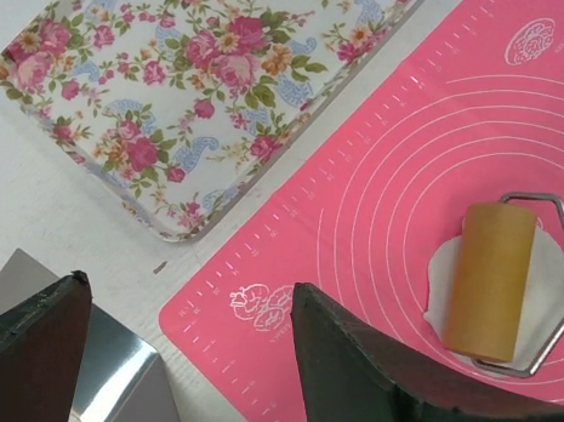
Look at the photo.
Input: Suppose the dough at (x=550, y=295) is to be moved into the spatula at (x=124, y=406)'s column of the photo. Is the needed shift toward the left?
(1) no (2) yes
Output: (2) yes
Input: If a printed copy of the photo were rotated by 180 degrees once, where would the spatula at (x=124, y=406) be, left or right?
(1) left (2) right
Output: (2) right
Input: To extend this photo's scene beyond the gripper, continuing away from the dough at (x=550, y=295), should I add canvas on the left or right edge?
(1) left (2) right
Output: (1) left
